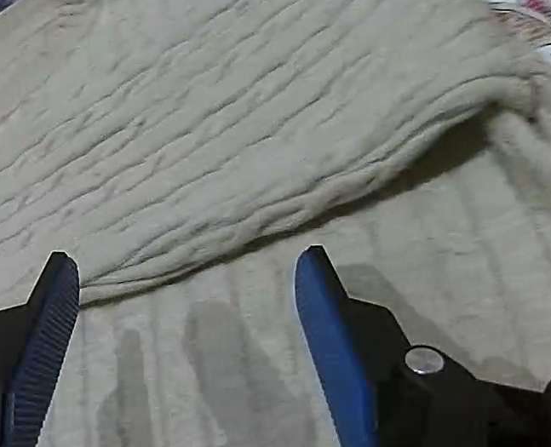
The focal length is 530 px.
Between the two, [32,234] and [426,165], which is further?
[32,234]

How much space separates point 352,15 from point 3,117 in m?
0.167

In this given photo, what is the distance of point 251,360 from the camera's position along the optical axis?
0.145 m

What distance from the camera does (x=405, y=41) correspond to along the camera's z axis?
150 millimetres

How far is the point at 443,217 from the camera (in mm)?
140

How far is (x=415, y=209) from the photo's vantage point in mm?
145

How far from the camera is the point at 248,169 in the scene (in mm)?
168

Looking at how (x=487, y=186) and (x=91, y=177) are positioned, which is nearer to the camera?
(x=487, y=186)

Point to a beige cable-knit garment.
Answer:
[189, 105]

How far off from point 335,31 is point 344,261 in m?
0.078

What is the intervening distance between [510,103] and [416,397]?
0.283 ft

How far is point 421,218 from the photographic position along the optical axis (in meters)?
0.143

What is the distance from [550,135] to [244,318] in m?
0.103

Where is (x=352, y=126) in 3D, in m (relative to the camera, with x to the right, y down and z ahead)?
(0.023, -0.028, 0.152)

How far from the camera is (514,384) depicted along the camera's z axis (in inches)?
4.51

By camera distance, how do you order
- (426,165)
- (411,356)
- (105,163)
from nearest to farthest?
(411,356) < (426,165) < (105,163)

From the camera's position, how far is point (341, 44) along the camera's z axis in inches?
6.51

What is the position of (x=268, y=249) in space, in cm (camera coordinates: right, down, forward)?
(-0.2, 0.8, 15.9)
